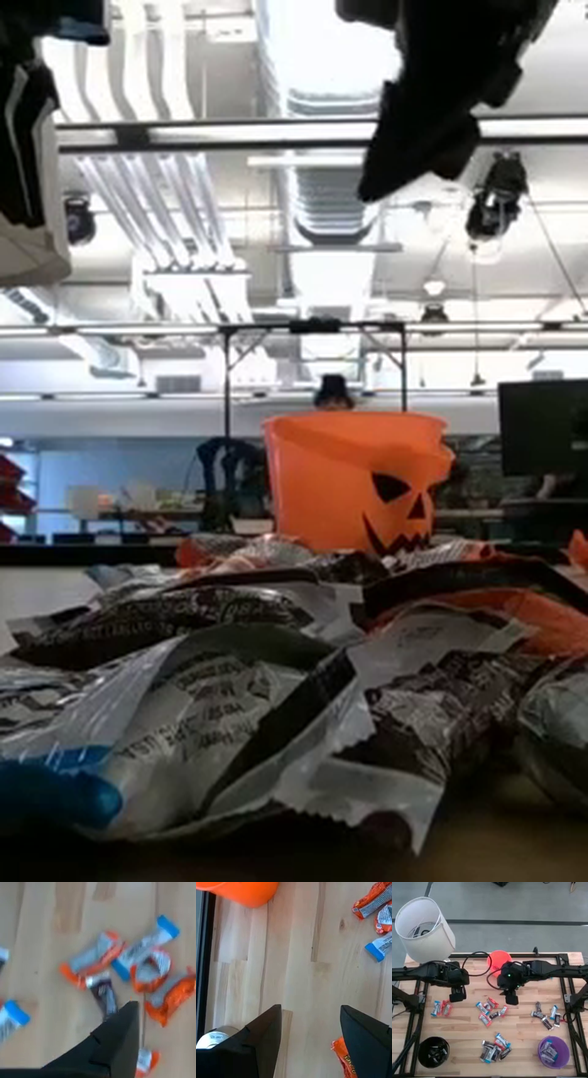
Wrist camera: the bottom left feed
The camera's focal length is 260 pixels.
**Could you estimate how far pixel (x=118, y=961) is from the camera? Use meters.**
0.322

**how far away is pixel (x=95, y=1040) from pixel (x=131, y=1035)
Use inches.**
0.6

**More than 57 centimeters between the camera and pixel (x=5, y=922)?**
no

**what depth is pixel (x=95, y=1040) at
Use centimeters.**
7.5

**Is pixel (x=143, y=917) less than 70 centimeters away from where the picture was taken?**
yes

